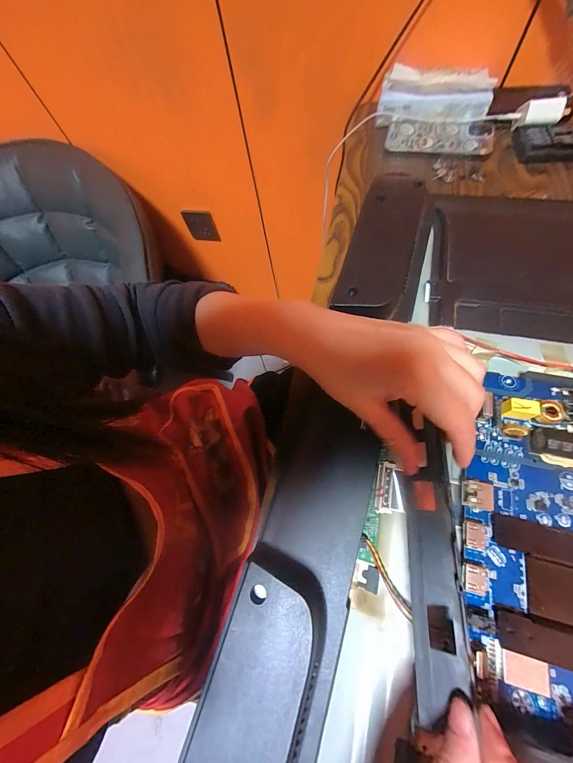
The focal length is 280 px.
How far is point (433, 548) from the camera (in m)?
0.163
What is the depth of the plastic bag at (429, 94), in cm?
38.0
